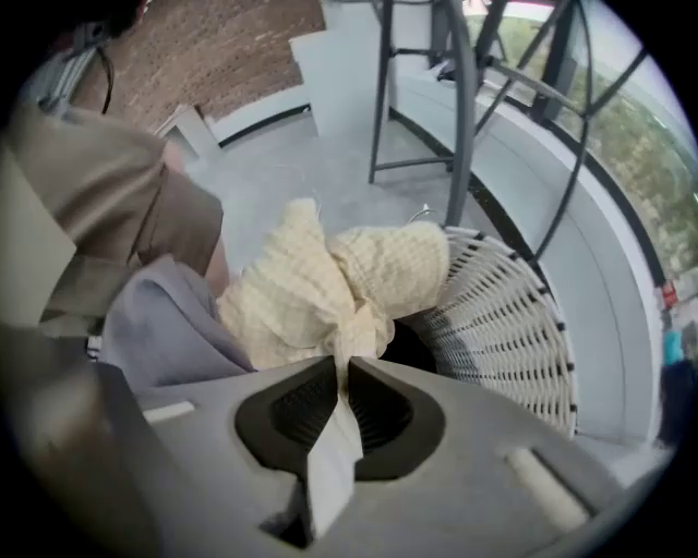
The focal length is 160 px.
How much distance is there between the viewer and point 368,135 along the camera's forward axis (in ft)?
2.901

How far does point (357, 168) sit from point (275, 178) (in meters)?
0.483

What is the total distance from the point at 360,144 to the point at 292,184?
1.611 feet

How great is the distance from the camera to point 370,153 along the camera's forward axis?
2.597 feet

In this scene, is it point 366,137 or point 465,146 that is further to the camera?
point 366,137

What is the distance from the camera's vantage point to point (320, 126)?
95.1 centimetres

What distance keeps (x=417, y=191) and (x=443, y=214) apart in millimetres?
155

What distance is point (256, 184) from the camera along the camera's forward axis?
2.823 feet

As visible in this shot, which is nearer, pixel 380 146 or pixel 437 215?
pixel 437 215

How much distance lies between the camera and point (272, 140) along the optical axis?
3.701ft

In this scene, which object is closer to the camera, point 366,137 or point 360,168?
point 360,168

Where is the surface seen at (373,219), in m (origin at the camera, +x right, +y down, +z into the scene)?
(0.103, -0.217, 0.612)

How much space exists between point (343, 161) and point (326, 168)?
9.7cm

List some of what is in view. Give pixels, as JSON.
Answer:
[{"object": "basket", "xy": [513, 317]}, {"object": "cream garment", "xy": [317, 289]}, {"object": "grey garment", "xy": [164, 326]}]

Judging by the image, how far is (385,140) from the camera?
827 mm

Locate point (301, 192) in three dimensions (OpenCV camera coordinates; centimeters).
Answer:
(-22.1, -41.1, 74.7)

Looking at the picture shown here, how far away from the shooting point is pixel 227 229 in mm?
755

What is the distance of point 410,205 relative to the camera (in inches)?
23.94
